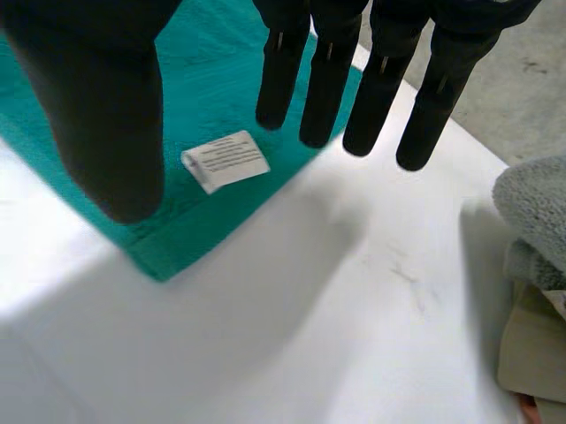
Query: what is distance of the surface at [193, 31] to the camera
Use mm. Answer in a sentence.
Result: The surface at [193, 31] sits about 280 mm away.
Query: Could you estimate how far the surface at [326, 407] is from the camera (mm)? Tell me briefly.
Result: About 132 mm.
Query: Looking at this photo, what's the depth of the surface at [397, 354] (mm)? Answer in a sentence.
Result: The surface at [397, 354] sits about 164 mm away.
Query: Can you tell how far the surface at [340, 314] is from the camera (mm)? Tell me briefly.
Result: Depth: 164 mm.
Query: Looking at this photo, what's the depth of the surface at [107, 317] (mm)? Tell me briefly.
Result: 115 mm from the camera.
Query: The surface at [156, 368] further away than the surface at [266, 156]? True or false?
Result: False
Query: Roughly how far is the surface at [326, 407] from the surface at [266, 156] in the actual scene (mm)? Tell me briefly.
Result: roughly 142 mm
